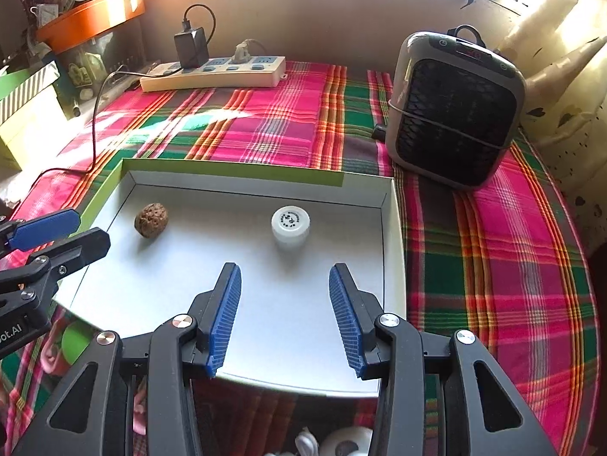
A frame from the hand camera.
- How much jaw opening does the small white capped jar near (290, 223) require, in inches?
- 1.1 in
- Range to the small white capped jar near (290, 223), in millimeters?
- 180 mm
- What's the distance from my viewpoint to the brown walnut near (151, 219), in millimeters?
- 185 mm
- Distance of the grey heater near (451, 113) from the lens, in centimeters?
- 17.0 cm
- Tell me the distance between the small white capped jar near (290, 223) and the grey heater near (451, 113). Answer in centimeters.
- 15.4 cm
